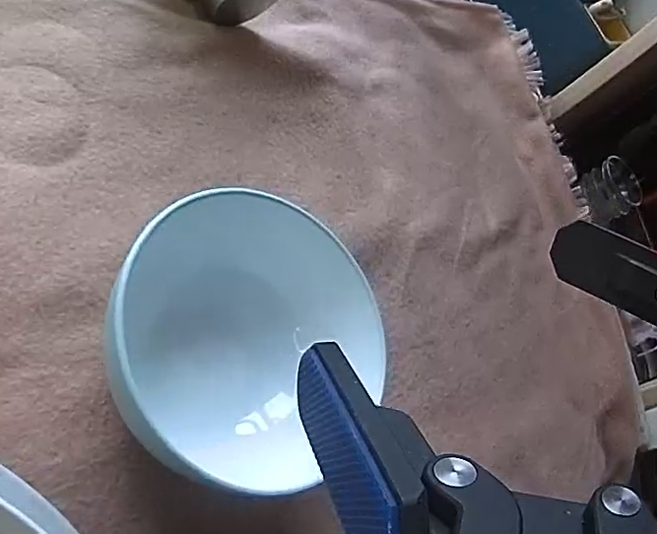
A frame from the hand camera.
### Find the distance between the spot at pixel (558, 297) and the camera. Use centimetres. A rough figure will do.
I'd estimate 47 centimetres.

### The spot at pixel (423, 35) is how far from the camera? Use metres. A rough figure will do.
Its depth is about 0.48 metres.

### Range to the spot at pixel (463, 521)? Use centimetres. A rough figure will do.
Its depth is about 8 centimetres.

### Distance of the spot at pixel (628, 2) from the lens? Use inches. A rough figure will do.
Depth: 22 inches.

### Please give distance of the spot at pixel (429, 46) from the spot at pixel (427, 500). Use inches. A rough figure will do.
It's about 18 inches.

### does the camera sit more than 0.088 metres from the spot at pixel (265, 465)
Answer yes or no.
yes

